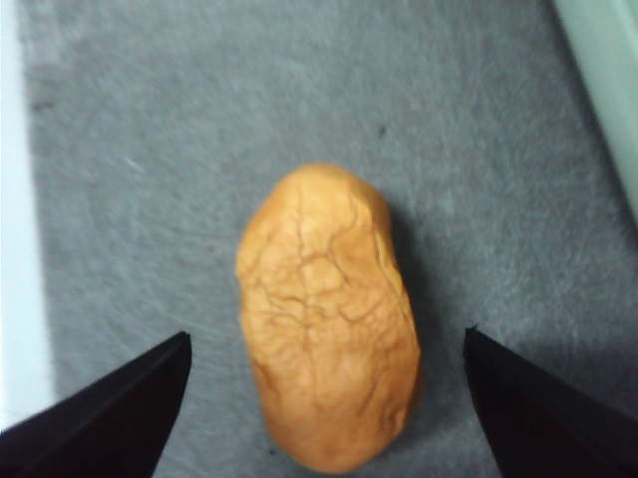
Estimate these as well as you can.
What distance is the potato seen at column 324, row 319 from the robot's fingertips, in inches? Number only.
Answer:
0.4
